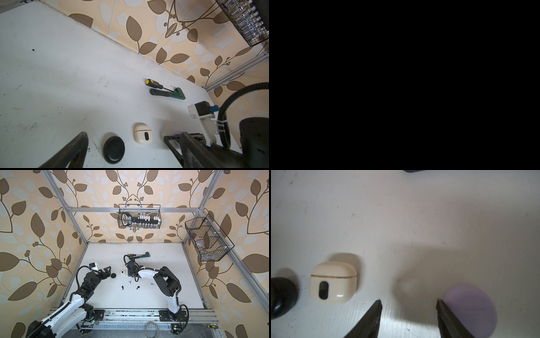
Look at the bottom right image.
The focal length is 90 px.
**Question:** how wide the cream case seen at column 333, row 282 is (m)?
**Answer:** 0.051 m

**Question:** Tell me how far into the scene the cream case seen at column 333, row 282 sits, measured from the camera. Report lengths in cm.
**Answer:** 10.3 cm

